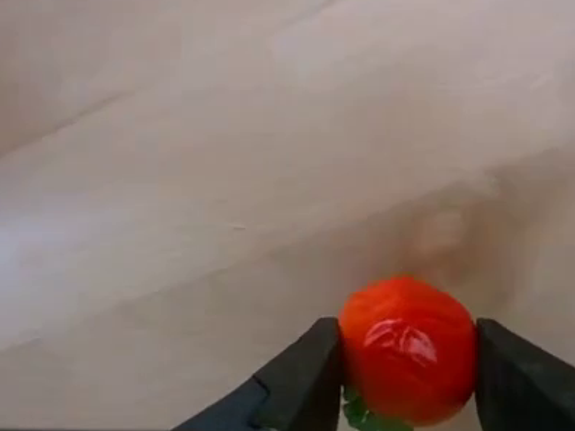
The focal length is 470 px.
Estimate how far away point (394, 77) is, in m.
0.111
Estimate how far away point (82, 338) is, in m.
0.138
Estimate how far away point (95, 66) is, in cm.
11.6
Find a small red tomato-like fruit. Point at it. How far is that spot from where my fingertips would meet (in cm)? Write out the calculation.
Where the fingertips would meet: pixel (392, 338), depth ≈ 11.0 cm
Small red tomato-like fruit: pixel (407, 324), depth ≈ 9.3 cm
Forward = object depth − fingertip depth = 9.3 − 11.0 = -1.7 cm
Right of the fingertips ≈ 0.2 cm
Down from the fingertips ≈ -0.5 cm
Total distance = √(forward² + right² + down²) = √((-1.7)² + 0.2² + (-0.5)²) = 1.8 cm
